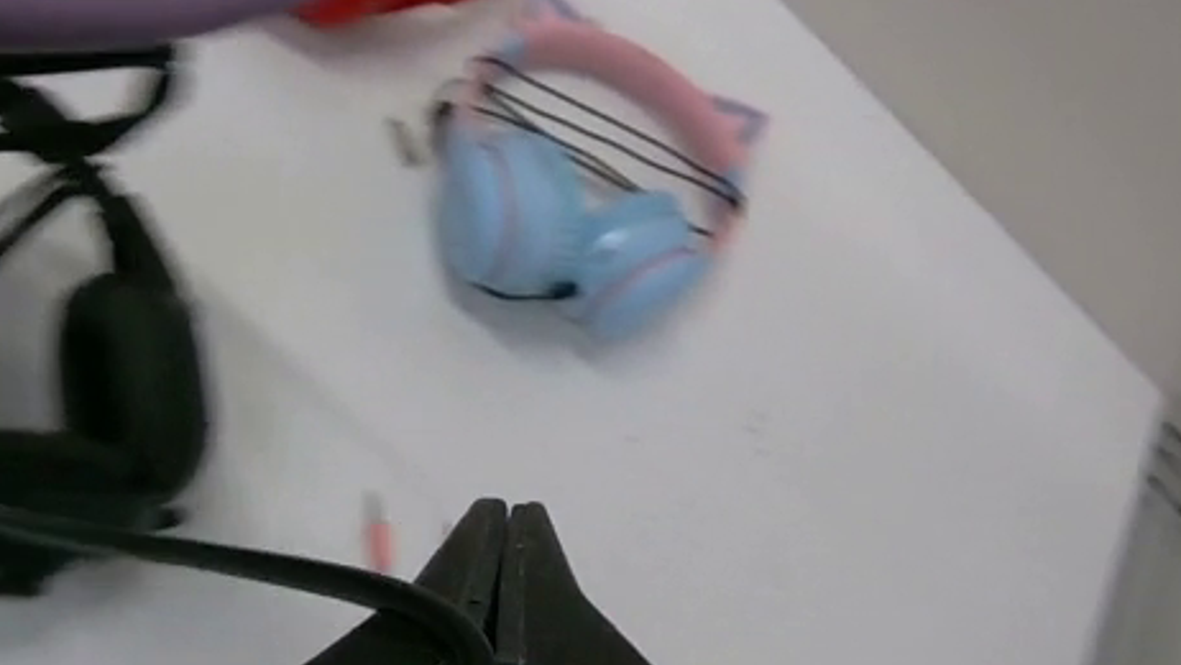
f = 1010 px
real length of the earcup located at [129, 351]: 7.7 cm
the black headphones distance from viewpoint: 36.0 cm
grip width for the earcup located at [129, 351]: 5.3 cm
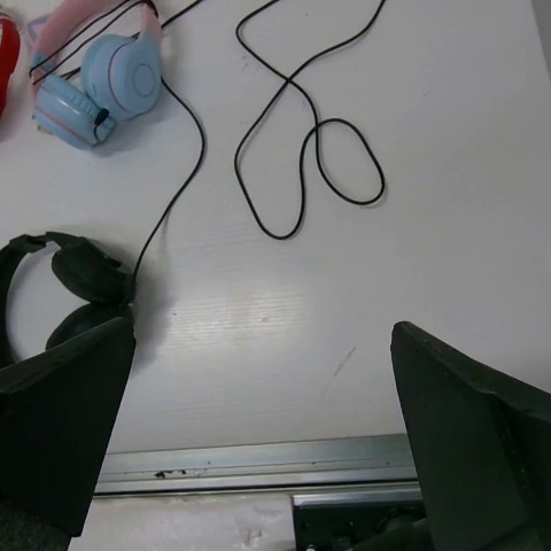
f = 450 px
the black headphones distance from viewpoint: 43.1 cm
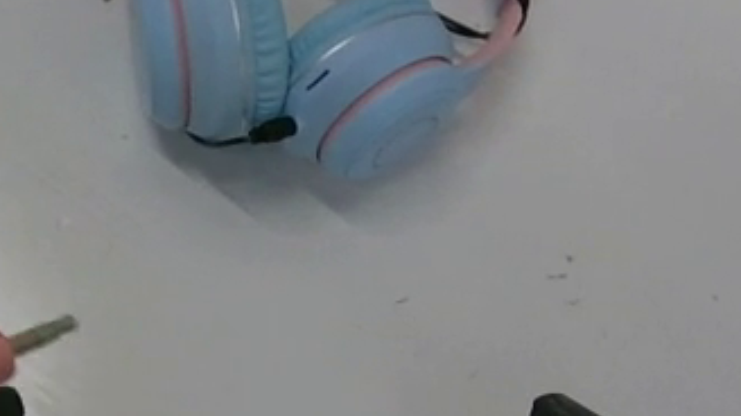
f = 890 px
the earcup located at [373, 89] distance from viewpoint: 34.3 cm
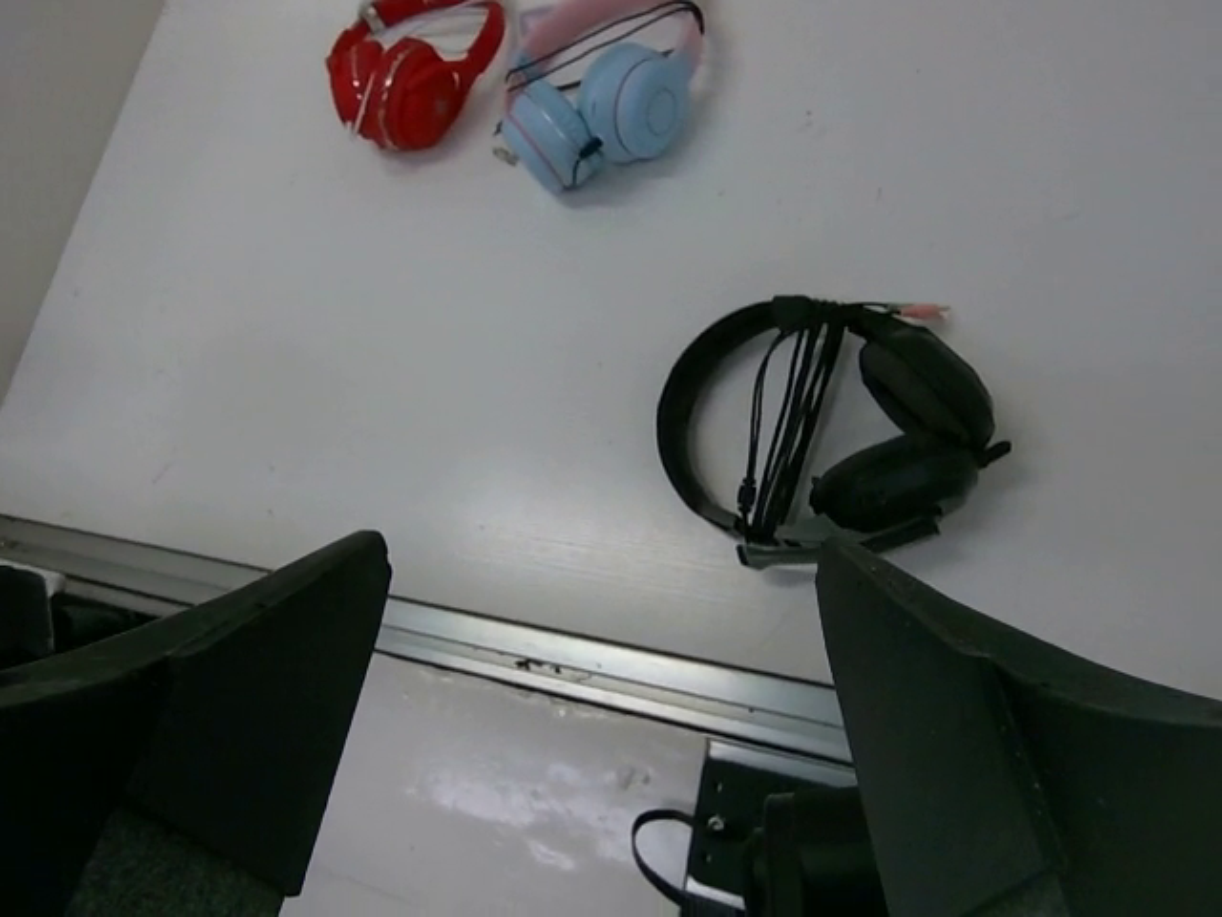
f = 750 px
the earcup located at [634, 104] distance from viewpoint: 54.0 cm
